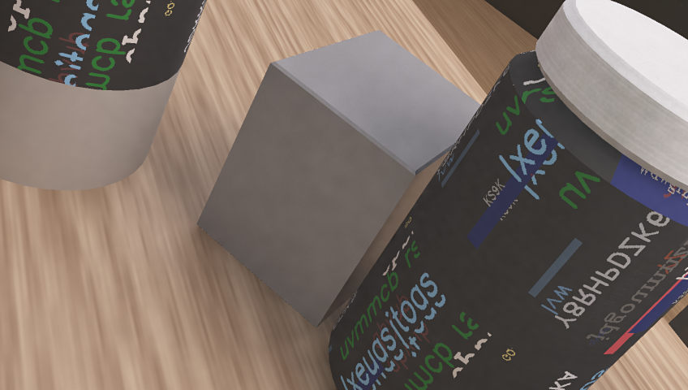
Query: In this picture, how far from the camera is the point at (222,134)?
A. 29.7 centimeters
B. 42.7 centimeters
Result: A. 29.7 centimeters
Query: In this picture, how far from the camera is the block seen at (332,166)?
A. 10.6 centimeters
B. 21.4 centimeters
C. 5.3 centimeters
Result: B. 21.4 centimeters
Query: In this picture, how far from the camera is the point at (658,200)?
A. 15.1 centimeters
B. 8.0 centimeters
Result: A. 15.1 centimeters
